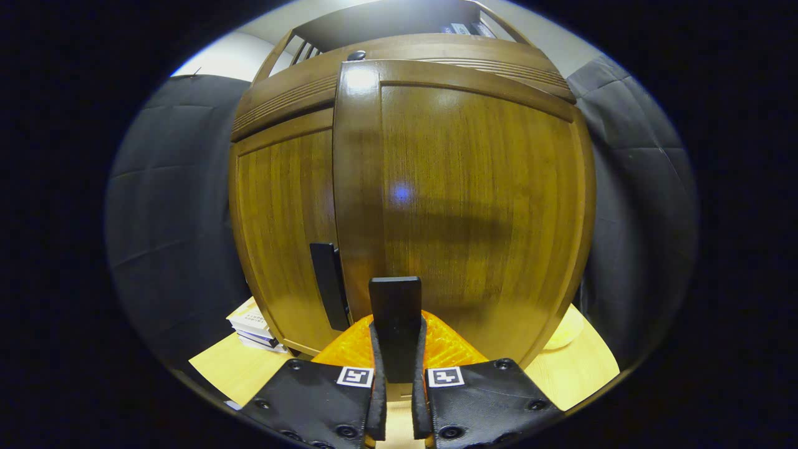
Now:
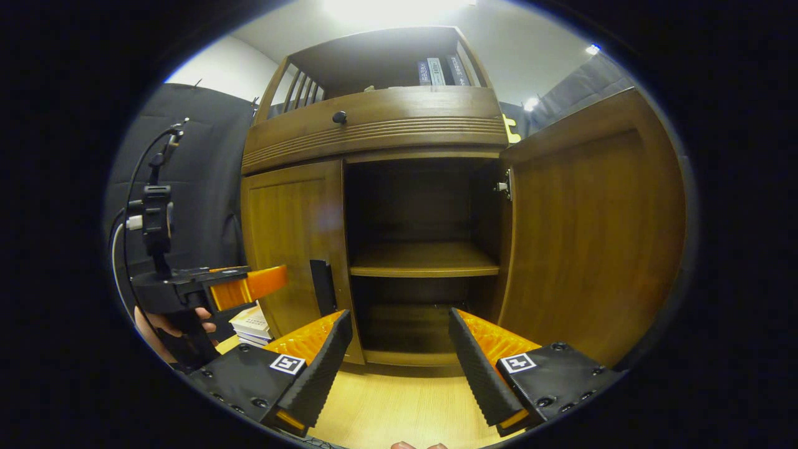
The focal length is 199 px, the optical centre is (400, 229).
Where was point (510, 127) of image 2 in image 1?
hidden
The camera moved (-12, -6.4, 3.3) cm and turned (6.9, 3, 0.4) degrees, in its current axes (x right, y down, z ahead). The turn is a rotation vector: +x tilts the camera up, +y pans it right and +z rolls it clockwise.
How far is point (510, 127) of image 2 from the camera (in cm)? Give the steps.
In image 1: hidden, so can't triangulate
Depth by eye ~ 93.9 cm
